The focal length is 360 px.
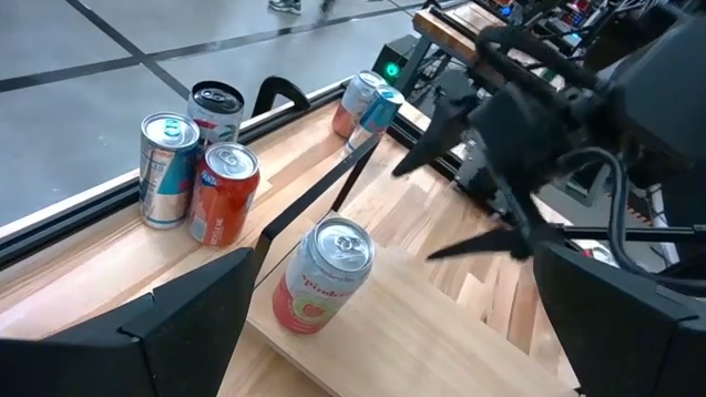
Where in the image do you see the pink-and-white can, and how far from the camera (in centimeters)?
(323, 275), 29.3 centimeters

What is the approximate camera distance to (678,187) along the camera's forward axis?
3.062 meters

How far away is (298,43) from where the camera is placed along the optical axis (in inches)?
117.20

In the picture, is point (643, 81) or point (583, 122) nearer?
point (643, 81)

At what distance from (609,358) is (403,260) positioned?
488 millimetres

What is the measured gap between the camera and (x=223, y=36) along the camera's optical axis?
2.587 m

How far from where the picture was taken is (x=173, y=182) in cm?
37.4

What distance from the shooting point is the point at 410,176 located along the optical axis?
28.40 inches

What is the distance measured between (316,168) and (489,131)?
40.5cm

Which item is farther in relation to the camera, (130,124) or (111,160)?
(130,124)

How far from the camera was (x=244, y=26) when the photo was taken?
281.7cm

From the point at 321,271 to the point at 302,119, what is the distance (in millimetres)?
464

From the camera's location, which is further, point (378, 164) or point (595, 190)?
point (595, 190)

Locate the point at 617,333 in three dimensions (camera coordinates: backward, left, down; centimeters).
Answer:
(-7.3, -5.5, 2.8)

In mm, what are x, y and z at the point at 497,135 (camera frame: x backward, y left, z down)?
(-245, -99, -43)

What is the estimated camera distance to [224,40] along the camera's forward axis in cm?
254.6

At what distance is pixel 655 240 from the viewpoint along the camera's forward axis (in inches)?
24.53

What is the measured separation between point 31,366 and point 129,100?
210.4 centimetres
